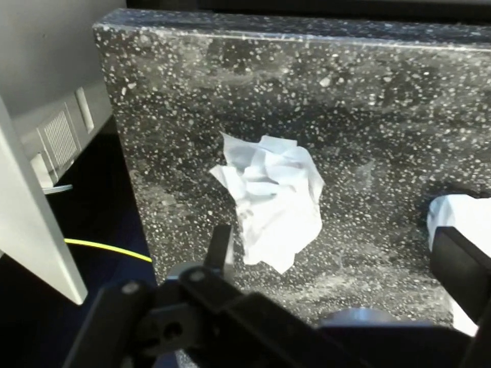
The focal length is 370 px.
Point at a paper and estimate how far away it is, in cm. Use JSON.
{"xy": [269, 175], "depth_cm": 22.3}
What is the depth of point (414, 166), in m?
0.237
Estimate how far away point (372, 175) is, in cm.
24.4
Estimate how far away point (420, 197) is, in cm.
25.1
